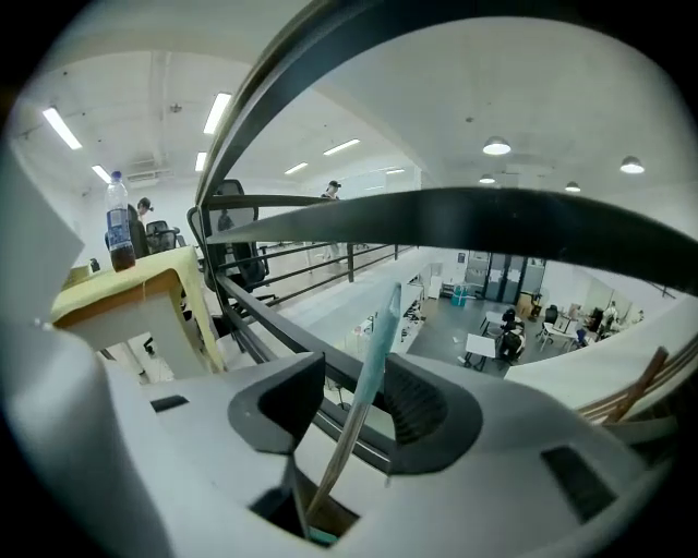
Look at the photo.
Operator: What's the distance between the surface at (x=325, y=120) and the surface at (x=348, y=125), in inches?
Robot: About 21.0 in apart.
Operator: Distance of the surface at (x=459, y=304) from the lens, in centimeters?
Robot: It's roughly 541.7 cm from the lens.
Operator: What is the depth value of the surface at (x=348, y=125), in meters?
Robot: The camera is 3.002 m from the surface at (x=348, y=125).
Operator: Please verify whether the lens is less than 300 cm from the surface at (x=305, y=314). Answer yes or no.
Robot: Yes
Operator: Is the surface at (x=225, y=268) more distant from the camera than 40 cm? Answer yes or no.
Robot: Yes
